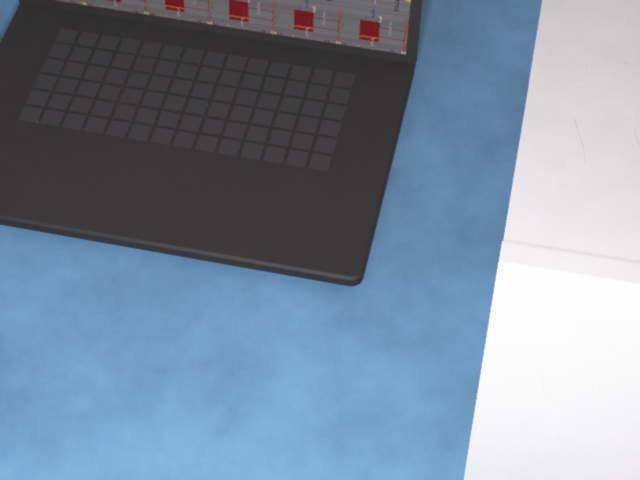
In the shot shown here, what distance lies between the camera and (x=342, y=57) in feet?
4.12

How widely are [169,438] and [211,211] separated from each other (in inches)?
7.88

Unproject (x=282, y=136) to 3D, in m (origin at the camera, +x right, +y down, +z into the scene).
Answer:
(-0.031, -0.085, 1.198)

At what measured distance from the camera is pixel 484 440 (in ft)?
2.86

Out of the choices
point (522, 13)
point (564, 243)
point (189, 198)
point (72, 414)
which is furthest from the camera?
point (522, 13)

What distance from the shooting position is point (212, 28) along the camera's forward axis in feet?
4.17

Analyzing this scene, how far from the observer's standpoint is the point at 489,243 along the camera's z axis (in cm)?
114.6

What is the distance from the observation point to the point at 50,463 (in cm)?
102.5

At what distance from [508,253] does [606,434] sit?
0.532 feet

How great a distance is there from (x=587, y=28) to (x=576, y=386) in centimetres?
20.6

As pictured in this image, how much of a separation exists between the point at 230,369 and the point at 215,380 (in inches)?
0.56

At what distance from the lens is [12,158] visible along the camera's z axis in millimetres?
1184

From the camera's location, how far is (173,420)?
1047 mm

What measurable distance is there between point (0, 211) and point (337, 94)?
295mm

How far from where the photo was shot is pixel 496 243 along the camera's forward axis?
1146 mm

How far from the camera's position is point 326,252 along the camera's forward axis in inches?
44.31

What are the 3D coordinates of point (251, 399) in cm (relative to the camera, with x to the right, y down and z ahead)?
(-5.0, 11.6, 105.8)

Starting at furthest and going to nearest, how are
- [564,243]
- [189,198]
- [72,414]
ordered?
[189,198] → [72,414] → [564,243]

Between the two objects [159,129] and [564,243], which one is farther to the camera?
[159,129]

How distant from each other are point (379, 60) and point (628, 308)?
1.819 feet

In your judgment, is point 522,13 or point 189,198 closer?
point 189,198

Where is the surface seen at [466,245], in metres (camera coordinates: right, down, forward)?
(0.115, 0.004, 1.145)

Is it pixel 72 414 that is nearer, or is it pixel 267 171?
pixel 72 414
